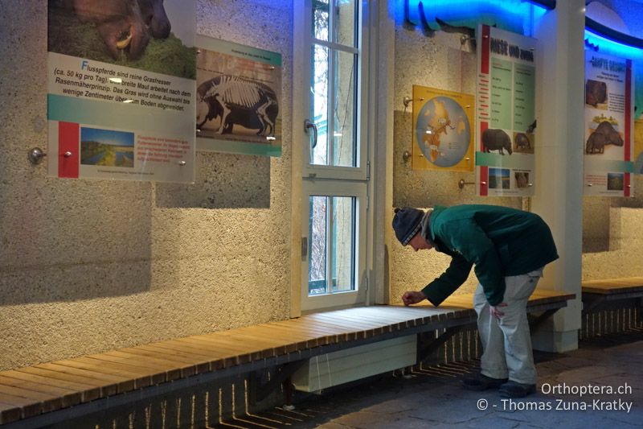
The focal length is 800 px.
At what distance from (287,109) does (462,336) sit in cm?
274

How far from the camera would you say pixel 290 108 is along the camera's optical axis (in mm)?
5434

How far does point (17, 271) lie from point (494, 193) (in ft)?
14.6

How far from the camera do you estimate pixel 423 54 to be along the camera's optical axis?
6.59 m

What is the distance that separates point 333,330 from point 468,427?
99 cm

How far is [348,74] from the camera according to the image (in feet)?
19.9

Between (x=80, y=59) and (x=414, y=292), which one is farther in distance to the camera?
(x=414, y=292)

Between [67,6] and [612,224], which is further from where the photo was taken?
[612,224]

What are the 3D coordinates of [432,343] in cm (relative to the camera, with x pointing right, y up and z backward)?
(87, -101, -630)

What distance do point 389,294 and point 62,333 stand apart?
111 inches

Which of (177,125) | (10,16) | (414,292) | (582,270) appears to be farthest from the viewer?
(582,270)

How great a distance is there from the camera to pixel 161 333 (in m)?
4.63

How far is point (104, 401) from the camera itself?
3467 mm

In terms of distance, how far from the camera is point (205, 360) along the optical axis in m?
4.02

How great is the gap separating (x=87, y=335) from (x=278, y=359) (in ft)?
3.37

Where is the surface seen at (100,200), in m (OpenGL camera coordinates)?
(-1.18, 0.08, -4.29)

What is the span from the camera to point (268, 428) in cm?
469

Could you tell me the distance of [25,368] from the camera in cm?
391

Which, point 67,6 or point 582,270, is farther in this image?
point 582,270

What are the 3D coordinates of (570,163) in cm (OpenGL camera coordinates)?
(225, 46, -727)

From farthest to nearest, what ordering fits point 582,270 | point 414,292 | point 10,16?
1. point 582,270
2. point 414,292
3. point 10,16

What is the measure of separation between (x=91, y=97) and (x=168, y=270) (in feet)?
3.62

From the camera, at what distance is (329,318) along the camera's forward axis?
5.48 metres
